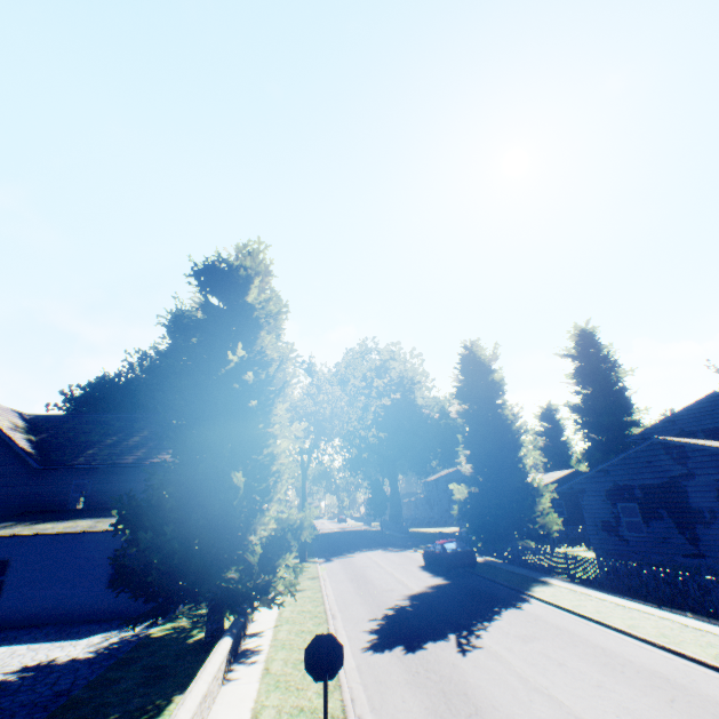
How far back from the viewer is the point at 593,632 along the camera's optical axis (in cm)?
1155

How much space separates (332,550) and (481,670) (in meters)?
29.5

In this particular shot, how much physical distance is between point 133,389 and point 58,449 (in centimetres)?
1554

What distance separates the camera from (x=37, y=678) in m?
10.0

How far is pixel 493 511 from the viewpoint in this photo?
946 inches

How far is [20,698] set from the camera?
890 cm

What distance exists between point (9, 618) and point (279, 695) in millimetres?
14739

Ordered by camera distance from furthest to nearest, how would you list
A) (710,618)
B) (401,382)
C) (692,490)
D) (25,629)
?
(401,382) → (692,490) → (25,629) → (710,618)

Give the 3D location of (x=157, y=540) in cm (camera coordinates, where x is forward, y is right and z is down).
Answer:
(1082, -598, 536)

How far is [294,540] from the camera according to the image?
14154mm

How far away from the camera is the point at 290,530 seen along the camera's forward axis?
1405cm

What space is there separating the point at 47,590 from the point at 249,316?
14.6 meters

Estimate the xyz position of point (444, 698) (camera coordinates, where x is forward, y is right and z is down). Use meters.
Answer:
(8.06, 1.86, 7.48)

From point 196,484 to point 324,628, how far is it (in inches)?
264

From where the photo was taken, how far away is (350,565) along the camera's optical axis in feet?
87.2

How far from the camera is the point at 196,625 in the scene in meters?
14.0

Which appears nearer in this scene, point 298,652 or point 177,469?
point 298,652

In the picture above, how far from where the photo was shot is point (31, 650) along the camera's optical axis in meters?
12.1

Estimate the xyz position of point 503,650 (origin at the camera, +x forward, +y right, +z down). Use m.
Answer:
(10.44, 4.10, 8.32)

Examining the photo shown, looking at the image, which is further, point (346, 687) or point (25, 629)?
point (25, 629)

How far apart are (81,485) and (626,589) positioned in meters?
32.3

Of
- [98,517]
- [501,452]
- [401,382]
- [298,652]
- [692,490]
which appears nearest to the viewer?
[298,652]

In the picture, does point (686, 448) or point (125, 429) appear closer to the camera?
point (686, 448)
